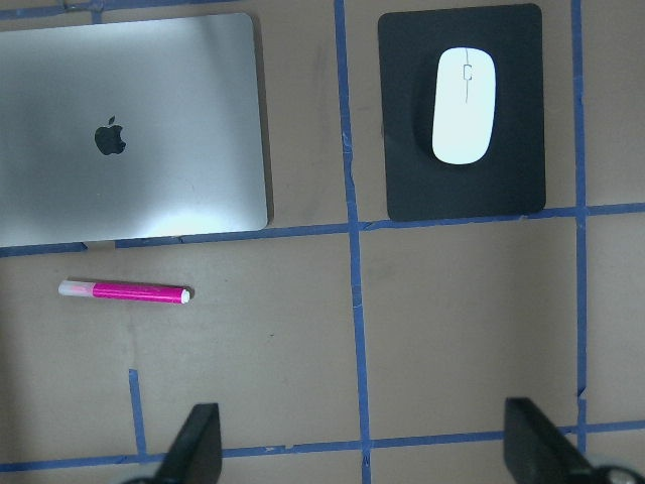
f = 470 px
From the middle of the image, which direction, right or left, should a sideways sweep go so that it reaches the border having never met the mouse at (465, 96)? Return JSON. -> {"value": "left"}
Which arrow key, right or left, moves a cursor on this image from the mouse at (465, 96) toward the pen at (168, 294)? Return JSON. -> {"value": "left"}
